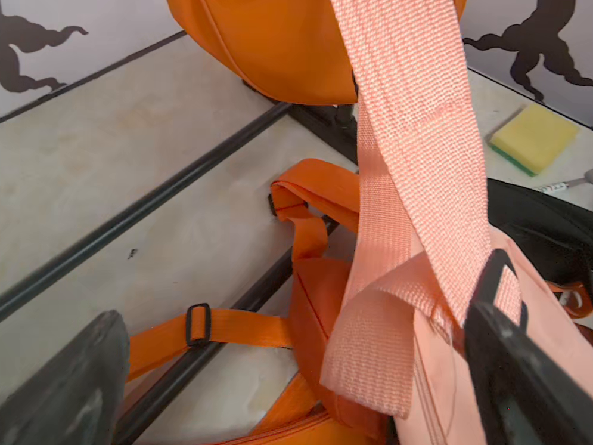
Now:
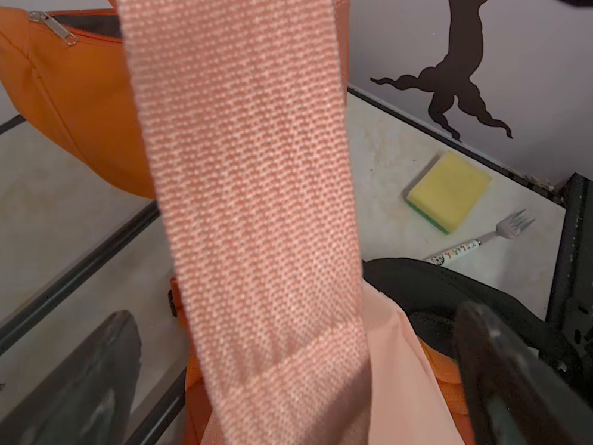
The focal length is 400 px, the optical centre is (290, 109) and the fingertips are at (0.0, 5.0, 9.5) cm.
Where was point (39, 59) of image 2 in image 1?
out of view
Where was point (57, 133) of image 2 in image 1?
[210, 35]
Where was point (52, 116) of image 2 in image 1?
[207, 19]
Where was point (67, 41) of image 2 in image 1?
out of view
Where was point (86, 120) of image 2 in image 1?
[232, 24]
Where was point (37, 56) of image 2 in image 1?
out of view
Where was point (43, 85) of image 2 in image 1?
out of view
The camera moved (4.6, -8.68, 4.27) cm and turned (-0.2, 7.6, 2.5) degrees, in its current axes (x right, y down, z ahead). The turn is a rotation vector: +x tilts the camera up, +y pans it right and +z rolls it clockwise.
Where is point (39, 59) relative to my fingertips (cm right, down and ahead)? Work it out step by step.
Match in image 1: out of view, so can't triangulate
Depth by eye ≈ 27.4 cm
Right of the camera ≈ -17.3 cm
Down from the camera ≈ -3.2 cm
From the fingertips = (right, down, depth) − fingertips = (-17.3, -3.2, 27.4) − (0.0, 5.0, 9.5) = (-17.3, -8.2, 17.9) cm
Between the fingers? no
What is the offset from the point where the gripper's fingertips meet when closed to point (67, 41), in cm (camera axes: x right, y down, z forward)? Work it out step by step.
Match in image 1: out of view, so can't triangulate
Depth by eye ≈ 27.5 cm
Right of the camera ≈ -15.4 cm
Down from the camera ≈ -4.3 cm
From the fingertips = (right, down, depth) − fingertips = (-15.4, -4.3, 27.5) − (0.0, 5.0, 9.5) = (-15.4, -9.3, 18.0) cm
Between the fingers? no
